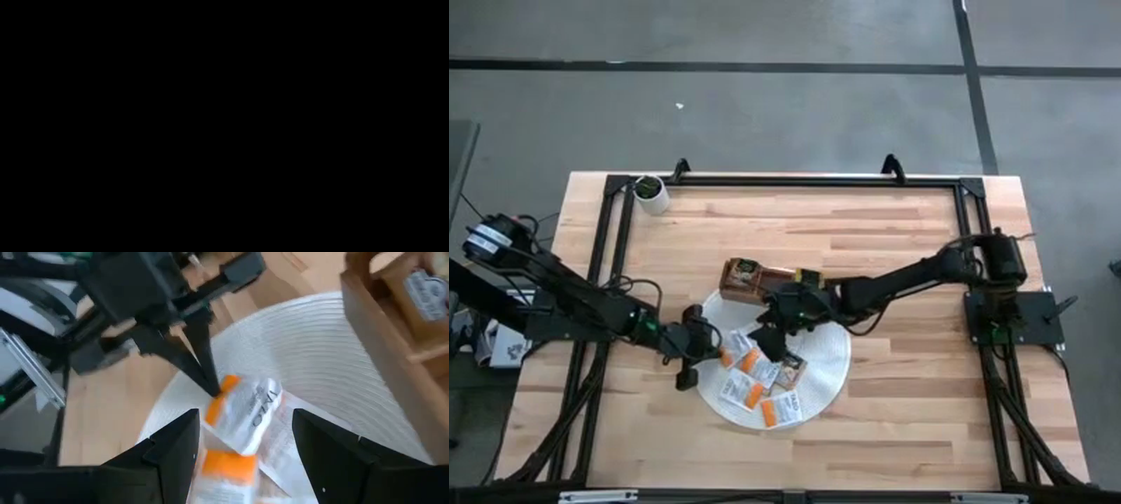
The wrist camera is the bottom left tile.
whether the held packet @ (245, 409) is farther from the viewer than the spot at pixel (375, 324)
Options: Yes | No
Yes
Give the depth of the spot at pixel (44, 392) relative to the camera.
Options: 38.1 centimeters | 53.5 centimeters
38.1 centimeters
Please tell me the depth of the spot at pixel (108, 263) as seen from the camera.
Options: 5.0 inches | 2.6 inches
5.0 inches
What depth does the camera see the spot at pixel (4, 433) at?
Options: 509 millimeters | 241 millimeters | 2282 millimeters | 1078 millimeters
2282 millimeters
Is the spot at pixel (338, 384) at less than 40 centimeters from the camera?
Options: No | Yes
Yes
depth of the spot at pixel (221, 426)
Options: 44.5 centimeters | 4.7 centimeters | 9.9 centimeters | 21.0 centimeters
21.0 centimeters
